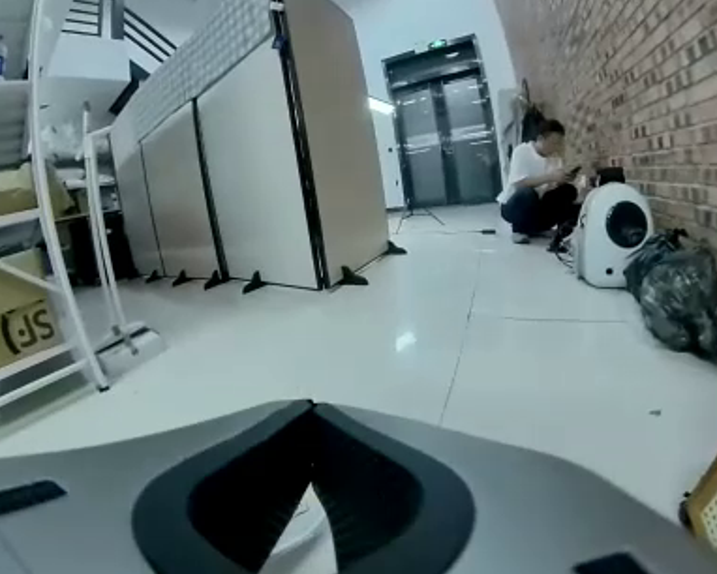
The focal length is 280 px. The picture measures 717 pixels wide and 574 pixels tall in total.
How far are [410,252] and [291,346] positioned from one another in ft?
4.442

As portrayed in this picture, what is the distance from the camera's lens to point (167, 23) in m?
3.167

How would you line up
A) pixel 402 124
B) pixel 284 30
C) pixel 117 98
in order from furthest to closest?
1. pixel 402 124
2. pixel 117 98
3. pixel 284 30

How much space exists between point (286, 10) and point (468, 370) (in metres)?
1.658

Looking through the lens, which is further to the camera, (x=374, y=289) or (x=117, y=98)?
(x=117, y=98)

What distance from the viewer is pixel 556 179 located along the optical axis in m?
1.641

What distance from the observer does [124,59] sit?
2.090 m

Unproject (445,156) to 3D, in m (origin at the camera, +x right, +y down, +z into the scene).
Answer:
(1.666, -2.370, 4.895)

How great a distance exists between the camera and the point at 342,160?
145.2 centimetres

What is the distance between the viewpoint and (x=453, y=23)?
384.3 centimetres

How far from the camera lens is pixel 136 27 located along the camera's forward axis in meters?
2.165

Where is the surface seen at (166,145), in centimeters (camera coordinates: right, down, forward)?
(-145.8, -108.6, 170.7)

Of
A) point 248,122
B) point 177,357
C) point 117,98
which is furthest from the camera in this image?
point 117,98

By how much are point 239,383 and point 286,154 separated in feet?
3.356

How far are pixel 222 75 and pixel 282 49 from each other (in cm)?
49.9

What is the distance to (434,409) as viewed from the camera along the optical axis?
59.9 cm

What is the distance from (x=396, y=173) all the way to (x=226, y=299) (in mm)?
4511

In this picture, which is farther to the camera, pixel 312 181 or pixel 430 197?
pixel 430 197

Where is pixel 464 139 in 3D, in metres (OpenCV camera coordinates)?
(1.978, -2.601, 4.658)

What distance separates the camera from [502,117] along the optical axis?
12.213 feet

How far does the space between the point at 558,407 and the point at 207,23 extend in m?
2.365

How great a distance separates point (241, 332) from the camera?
105.4 centimetres

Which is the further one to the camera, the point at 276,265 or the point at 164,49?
the point at 164,49
